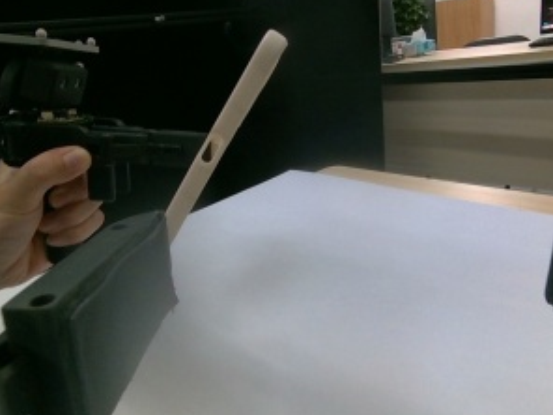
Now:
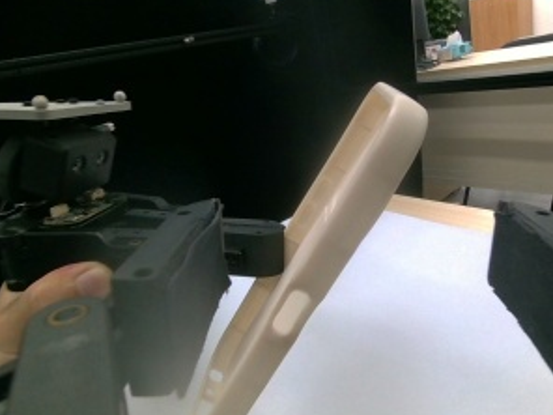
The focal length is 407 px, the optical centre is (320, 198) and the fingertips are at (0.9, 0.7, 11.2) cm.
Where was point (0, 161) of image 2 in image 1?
[6, 74]
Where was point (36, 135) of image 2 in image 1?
[35, 58]
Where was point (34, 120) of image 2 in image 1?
[36, 45]
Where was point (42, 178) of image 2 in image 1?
[37, 88]
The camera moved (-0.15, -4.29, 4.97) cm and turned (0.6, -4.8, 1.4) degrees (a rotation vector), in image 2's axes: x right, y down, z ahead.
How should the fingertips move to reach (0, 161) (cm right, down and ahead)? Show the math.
Match in image 1: (6, 74)
Lens distortion: small
Corrected for the turn = (6, 74) rotated by (-0.6, 4.8, -1.4) degrees = (55, 92)
Disparity in y = 92 − 161 = -69 px
Pixels from centre = 92 − 198 = -106 px
Depth = (focal length × move down − pixels from centre × move ahead) ÷ disparity = (407 × (-4.29) − (-106) × 4.97) ÷ (-69) = (-1746.03 − (-526.82)) ÷ (-69) = -1219.21 ÷ (-69) = 17.7 cm
Right of the camera ≈ -14.1 cm
Down from the camera ≈ -1.6 cm
Offset = (right, down, depth) − fingertips = (-14.1, -1.6, 17.7) − (0.9, 0.7, 11.2) = (-15.0, -2.3, 6.5) cm
Between the fingers? no
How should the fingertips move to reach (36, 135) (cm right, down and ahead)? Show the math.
Match in image 1: (35, 58)
Lens distortion: small
Corrected for the turn = (35, 58) rotated by (-0.6, 4.8, -1.4) degrees = (81, 76)
Disparity in y = 76 − 135 = -59 px
Pixels from centre = 76 − 198 = -122 px
Depth = (focal length × move down − pixels from centre × move ahead) ÷ disparity = (407 × (-4.29) − (-122) × 4.97) ÷ (-59) = (-1746.03 − (-606.34)) ÷ (-59) = -1139.69 ÷ (-59) = 19.3 cm
Right of the camera = (x − centre x) × depth ÷ focal length = (36 − 320) × 19.3 ÷ 407 = -13.5 cm
Down from the camera = (y − centre y) × depth ÷ focal length = (135 − 198) × 19.3 ÷ 407 = -3.0 cm
Offset = (right, down, depth) − fingertips = (-13.5, -3.0, 19.3) − (0.9, 0.7, 11.2) = (-14.4, -3.7, 8.1) cm
Between the fingers? no
